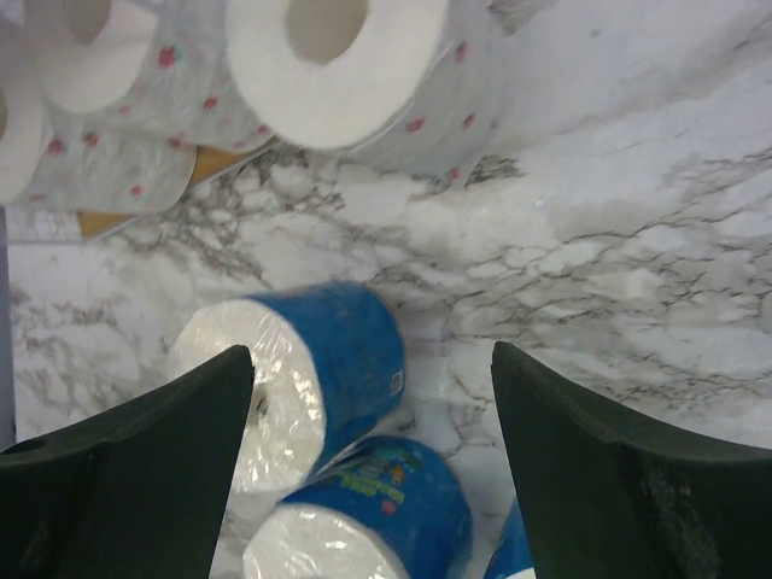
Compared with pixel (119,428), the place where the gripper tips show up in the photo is higher.
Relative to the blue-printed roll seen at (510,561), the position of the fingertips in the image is higher.
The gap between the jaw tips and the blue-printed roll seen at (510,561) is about 131 mm.
